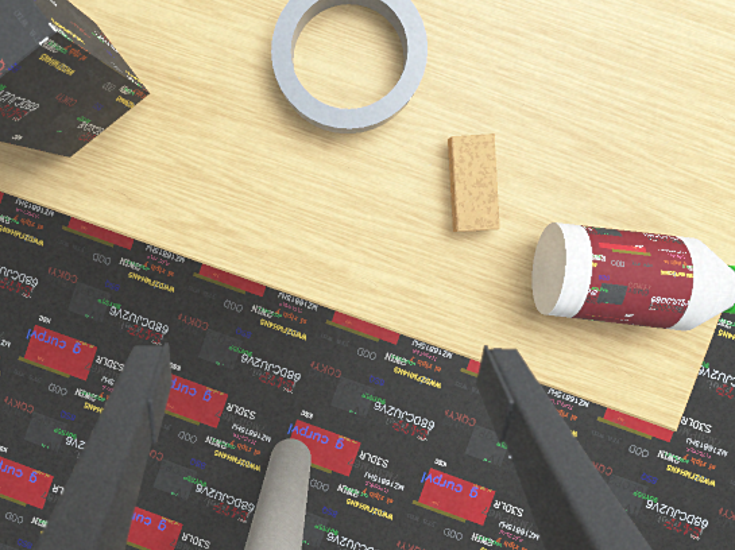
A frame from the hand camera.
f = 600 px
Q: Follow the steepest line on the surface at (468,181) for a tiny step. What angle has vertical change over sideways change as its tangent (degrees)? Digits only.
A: 0
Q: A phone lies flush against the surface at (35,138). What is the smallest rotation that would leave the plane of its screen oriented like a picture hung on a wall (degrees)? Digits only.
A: 0
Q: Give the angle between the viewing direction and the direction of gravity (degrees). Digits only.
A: 6
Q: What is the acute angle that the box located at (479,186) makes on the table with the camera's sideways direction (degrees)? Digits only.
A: 87
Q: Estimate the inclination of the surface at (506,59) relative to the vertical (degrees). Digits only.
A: 90
